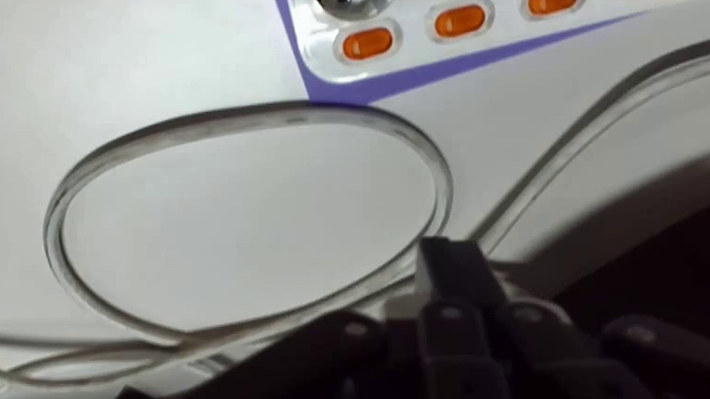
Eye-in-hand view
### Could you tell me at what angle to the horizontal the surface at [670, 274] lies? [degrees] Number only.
87

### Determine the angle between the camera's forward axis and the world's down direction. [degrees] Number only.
28

